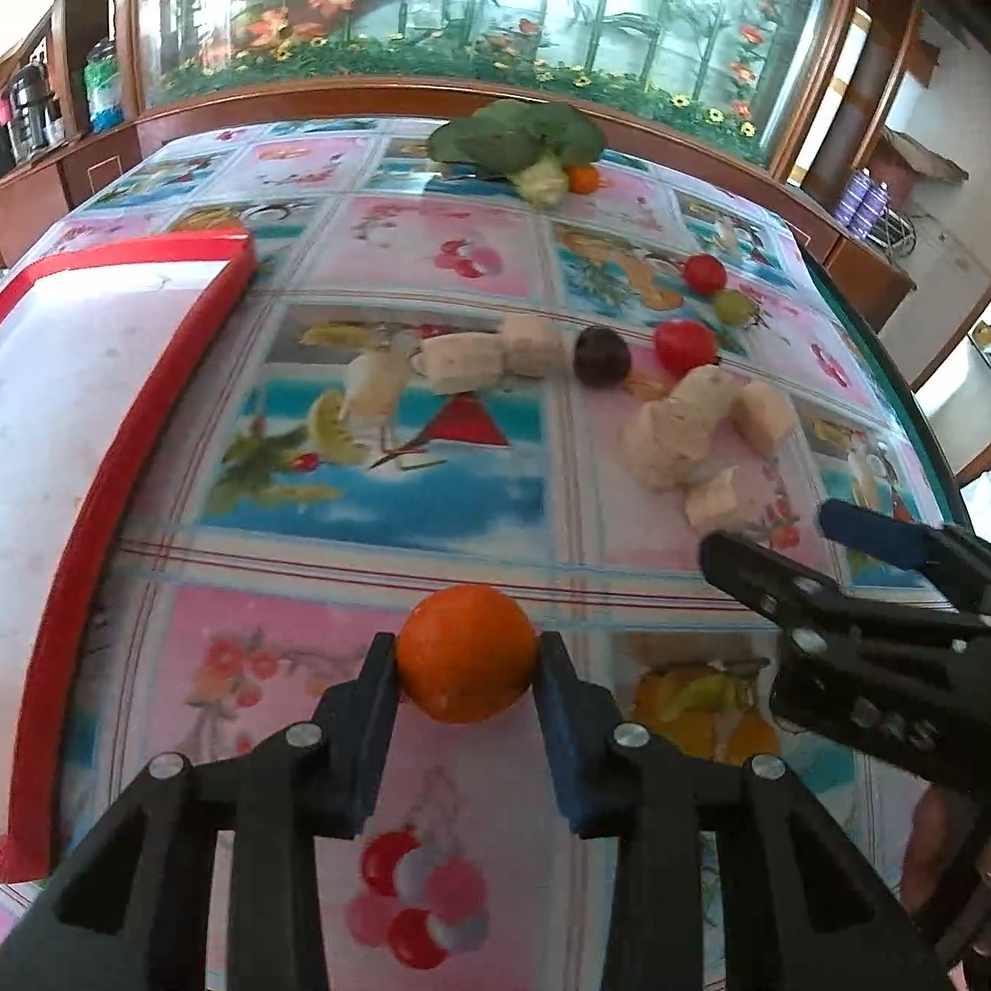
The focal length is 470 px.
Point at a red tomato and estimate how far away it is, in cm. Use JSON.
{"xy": [684, 345], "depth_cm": 19.7}
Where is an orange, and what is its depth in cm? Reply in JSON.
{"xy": [464, 648], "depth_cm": 10.2}
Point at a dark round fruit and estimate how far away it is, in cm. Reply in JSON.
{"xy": [600, 356], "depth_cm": 18.5}
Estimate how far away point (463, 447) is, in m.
0.174
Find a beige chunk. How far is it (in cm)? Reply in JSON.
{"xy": [765, 418], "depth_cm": 18.0}
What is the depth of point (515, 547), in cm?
15.7
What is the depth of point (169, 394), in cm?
14.9
